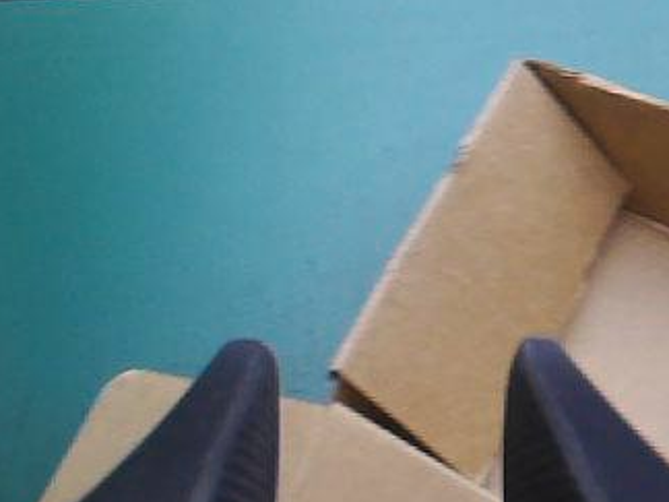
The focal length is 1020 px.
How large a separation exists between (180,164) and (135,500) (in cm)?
54.5

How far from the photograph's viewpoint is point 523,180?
487 millimetres

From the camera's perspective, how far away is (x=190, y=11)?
679 millimetres

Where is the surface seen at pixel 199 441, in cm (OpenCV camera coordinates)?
(-1.2, 1.7, 9.6)

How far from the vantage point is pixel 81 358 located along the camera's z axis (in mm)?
568

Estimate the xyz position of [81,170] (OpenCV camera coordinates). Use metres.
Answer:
(-0.154, -0.050, 0.627)

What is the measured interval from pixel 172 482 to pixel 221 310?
1.589 feet

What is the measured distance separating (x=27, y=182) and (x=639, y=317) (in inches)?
14.40

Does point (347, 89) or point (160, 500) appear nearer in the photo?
point (160, 500)

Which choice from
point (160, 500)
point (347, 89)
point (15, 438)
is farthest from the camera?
point (347, 89)

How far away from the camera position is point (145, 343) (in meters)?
0.567

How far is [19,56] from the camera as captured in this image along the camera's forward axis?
677mm

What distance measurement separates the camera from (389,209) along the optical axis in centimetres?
58.9

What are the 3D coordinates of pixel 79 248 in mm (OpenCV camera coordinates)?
(-147, -2, 601)

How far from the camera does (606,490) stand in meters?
0.087

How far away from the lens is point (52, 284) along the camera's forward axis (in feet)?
1.943

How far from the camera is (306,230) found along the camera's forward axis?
0.589 m

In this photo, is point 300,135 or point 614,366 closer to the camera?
point 614,366

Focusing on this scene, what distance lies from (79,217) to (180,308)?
91mm

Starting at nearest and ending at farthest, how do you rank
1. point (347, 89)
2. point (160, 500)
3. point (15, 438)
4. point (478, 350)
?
1. point (160, 500)
2. point (478, 350)
3. point (15, 438)
4. point (347, 89)

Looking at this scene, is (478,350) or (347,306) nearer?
(478,350)

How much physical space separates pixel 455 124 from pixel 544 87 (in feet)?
0.418

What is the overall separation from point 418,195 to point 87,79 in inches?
9.20
